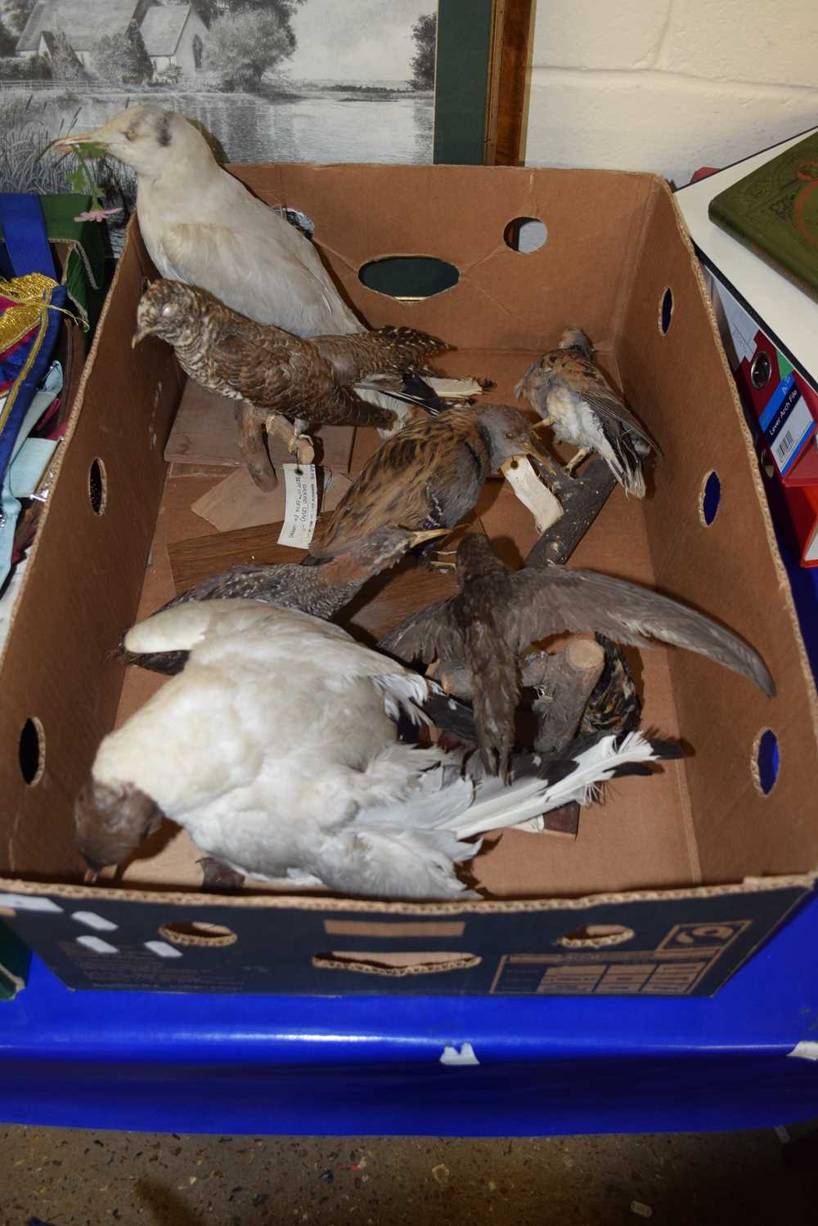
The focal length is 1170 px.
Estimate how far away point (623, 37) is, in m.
0.876
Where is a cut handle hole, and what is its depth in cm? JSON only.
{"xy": [395, 963], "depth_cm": 64.5}
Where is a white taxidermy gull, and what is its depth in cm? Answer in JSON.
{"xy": [311, 762], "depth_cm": 60.2}
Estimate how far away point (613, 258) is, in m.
0.909
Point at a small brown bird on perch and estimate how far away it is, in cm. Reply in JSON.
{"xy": [537, 617], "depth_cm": 66.3}
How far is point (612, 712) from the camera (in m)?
0.709
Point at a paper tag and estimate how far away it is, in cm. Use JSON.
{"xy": [299, 505], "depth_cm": 85.8}
